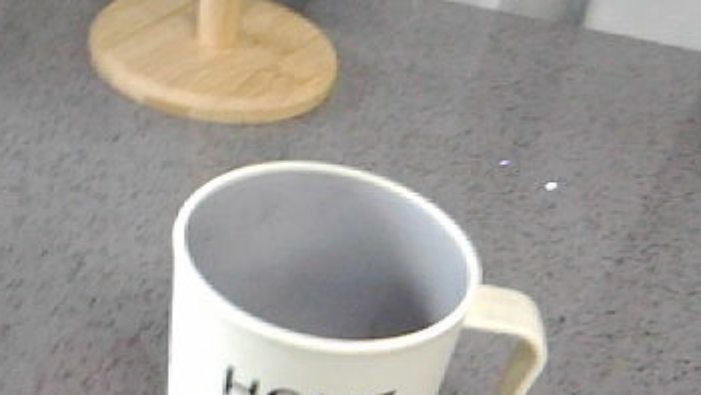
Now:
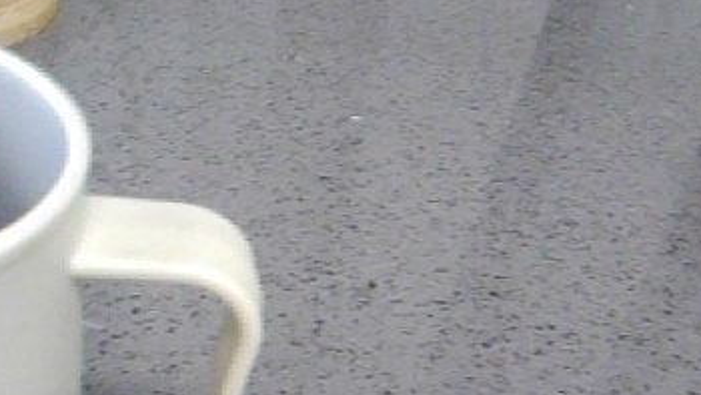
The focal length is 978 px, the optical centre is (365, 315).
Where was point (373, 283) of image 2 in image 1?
[563, 318]
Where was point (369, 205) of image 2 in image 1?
[560, 258]
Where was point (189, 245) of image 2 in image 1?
[513, 316]
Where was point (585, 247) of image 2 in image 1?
out of view
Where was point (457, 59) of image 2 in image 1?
[628, 137]
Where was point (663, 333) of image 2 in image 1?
out of view
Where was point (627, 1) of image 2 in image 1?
out of view
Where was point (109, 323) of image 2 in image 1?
hidden
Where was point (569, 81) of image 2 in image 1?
out of view
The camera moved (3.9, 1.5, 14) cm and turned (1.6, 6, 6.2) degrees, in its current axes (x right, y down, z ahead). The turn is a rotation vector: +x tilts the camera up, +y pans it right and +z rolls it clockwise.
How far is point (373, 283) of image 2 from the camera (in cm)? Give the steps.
Match in image 1: (563, 318)
Lens distortion: small
Without the rotation = (563, 318) rotated by (-1.6, -6, -6.2) degrees = (459, 329)
Disparity in x = 459 − 373 = 86 px
Pixels from centre = 459 − 365 = 94 px
Depth = (focal length × move right − pixels from centre × move ahead) ÷ disparity = (978 × 3.9 − 94 × 14) ÷ 86 = (3814.2 − 1316) ÷ 86 = 2498.2 ÷ 86 = 29.0 cm
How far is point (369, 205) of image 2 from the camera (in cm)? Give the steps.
Match in image 1: (560, 258)
Lens distortion: small
Without the rotation = (560, 258) rotated by (-1.6, -6, -6.2) degrees = (450, 271)
Disparity in x = 450 − 369 = 81 px
Pixels from centre = 450 − 365 = 85 px
Depth = (focal length × move right − pixels from centre × move ahead) ÷ disparity = (978 × 3.9 − 85 × 14) ÷ 81 = (3814.2 − 1190) ÷ 81 = 2624.2 ÷ 81 = 32.4 cm
